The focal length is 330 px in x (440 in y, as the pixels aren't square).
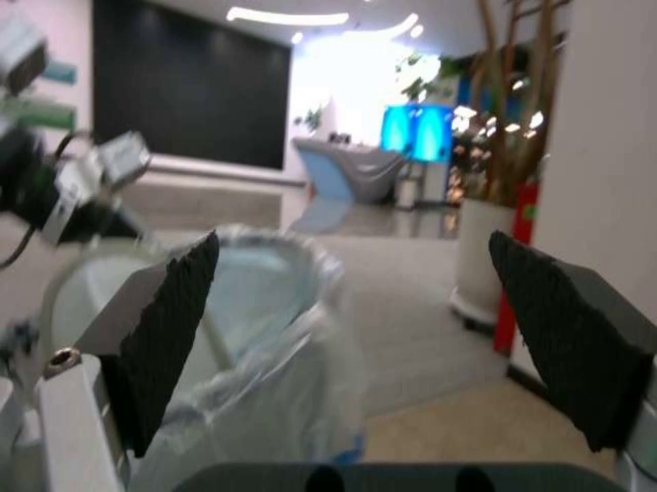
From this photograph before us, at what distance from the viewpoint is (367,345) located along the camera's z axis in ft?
4.24

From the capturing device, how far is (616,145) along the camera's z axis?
958 mm

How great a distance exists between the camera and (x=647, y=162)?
0.90 meters

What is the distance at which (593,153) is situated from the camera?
1.01 m

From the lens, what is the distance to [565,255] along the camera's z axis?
1078 mm

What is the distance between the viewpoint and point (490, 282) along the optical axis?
1.60 m

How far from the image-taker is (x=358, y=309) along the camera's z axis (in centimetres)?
160.0

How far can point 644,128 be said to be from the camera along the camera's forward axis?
2.959ft
